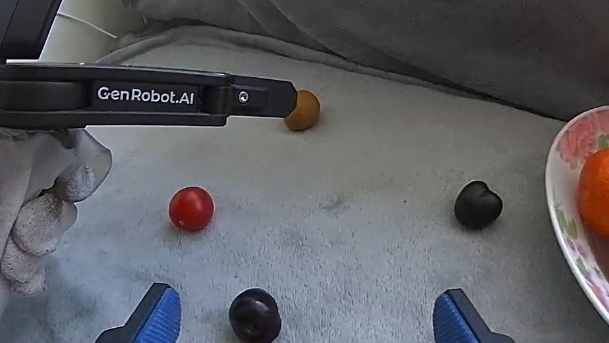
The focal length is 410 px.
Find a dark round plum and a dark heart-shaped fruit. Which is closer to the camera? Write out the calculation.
Dark round plum: at (255, 315), depth ≈ 16.1 cm
Dark heart-shaped fruit: at (477, 205), depth ≈ 18.6 cm
Depths: 16.1 < 18.6
Closer to the camera: dark round plum
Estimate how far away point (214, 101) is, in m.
0.137
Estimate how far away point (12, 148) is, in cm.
12.4
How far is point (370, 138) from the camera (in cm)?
25.3
